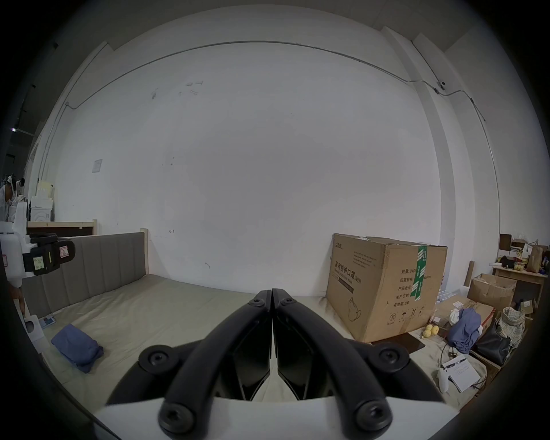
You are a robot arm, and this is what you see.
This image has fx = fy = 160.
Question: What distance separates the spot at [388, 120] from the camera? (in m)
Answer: 1.181 meters

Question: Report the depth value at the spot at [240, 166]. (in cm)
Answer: 114.9 centimeters

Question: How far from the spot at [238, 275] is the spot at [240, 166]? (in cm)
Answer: 80.8 centimeters

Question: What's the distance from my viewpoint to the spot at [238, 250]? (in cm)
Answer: 114.6 centimeters

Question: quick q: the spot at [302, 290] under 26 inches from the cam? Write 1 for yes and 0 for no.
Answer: 0

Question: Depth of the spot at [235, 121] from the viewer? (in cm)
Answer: 114.9 centimeters

